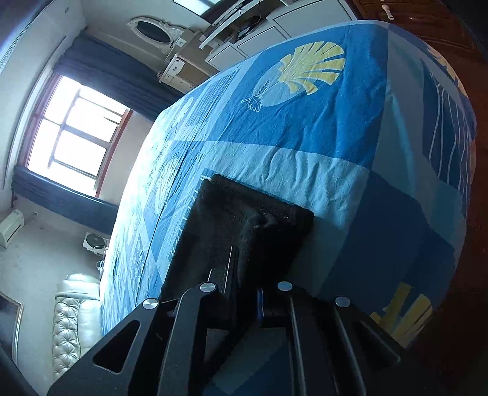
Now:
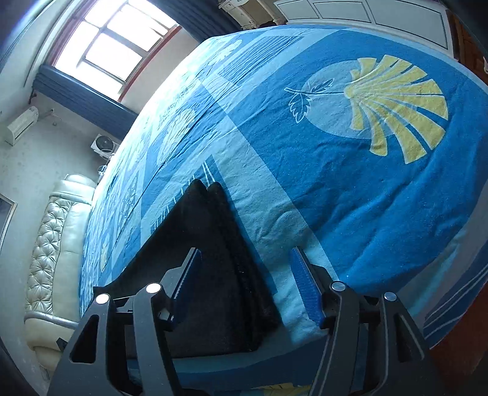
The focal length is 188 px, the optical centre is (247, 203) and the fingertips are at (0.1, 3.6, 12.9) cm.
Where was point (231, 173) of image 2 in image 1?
[226, 166]
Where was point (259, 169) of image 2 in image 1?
[245, 148]
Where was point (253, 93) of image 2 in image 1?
[220, 117]
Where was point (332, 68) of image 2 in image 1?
[267, 74]
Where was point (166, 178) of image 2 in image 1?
[170, 214]
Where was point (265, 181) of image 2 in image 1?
[252, 150]
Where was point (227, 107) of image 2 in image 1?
[204, 137]
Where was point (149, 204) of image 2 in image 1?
[161, 244]
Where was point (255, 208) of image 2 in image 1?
[252, 168]
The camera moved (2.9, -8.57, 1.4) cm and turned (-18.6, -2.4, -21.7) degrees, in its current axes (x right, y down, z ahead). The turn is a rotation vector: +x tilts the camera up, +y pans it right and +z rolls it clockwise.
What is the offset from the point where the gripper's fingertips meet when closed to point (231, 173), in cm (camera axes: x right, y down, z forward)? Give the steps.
Match in image 1: (226, 166)
Lens distortion: small
Without the rotation = (226, 166) rotated by (18.6, 2.4, 21.7) degrees = (261, 93)
Disparity in y = 93 - 173 = -80 px
Pixels from centre = 93 - 203 = -110 px
Depth = (focal length * move down - pixels from centre * move ahead) / disparity = (188 * (-8.57) - (-110) * 1.4) / (-80) = (-1611.16 - (-154)) / (-80) = -1457.16 / (-80) = 18.2 cm
Right of the camera = (x - centre x) * depth / focal length = (231 - 247) * 18.2 / 188 = -1.5 cm
Down from the camera = (y - centre y) * depth / focal length = (173 - 203) * 18.2 / 188 = -2.9 cm
From the fingertips = (right, down, depth) - fingertips = (-1.5, -2.9, 18.2) - (0.1, 3.6, 12.9) = (-1.6, -6.5, 5.3) cm
Between the fingers? no
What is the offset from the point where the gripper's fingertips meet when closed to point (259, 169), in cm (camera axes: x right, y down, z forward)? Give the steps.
Match in image 1: (245, 148)
Lens distortion: small
Without the rotation = (245, 148) rotated by (18.6, 2.4, 21.7) degrees = (290, 79)
Disparity in y = 79 - 169 = -90 px
Pixels from centre = 79 - 203 = -124 px
Depth = (focal length * move down - pixels from centre * move ahead) / disparity = (188 * (-8.57) - (-124) * 1.4) / (-90) = (-1611.16 - (-173.6)) / (-90) = -1437.56 / (-90) = 16.0 cm
Right of the camera = (x - centre x) * depth / focal length = (259 - 247) * 16.0 / 188 = 1.0 cm
Down from the camera = (y - centre y) * depth / focal length = (169 - 203) * 16.0 / 188 = -2.9 cm
From the fingertips = (right, down, depth) - fingertips = (1.0, -2.9, 16.0) - (0.1, 3.6, 12.9) = (0.9, -6.5, 3.1) cm
Between the fingers? no
